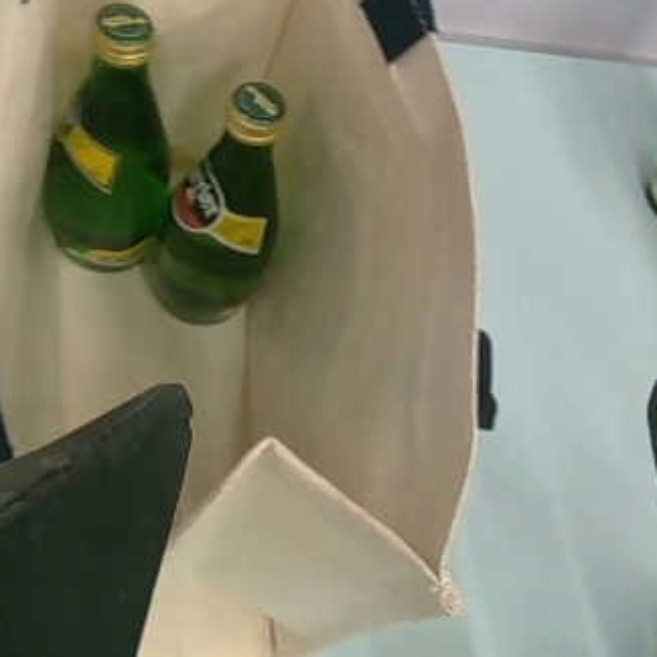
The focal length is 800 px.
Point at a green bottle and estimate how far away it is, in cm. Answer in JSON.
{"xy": [106, 165], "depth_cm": 41.1}
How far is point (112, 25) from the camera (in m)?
0.357
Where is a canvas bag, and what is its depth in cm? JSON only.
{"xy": [335, 392], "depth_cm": 36.2}
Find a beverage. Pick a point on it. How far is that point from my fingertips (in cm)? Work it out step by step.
Where the fingertips would meet: pixel (416, 396), depth: about 14.9 cm
Beverage: pixel (209, 256), depth: about 43.4 cm
Forward = object depth - fingertip depth = 43.4 - 14.9 = 28.5 cm
Right of the fingertips: about -11.7 cm
Down from the fingertips: about -4.3 cm
Straight-line distance = sqrt(forward^2 + right^2 + down^2) = sqrt(28.5^2 + (-11.7)^2 + (-4.3)^2) = 31.1 cm
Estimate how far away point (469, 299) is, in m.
0.287
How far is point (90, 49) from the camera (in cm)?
40.8
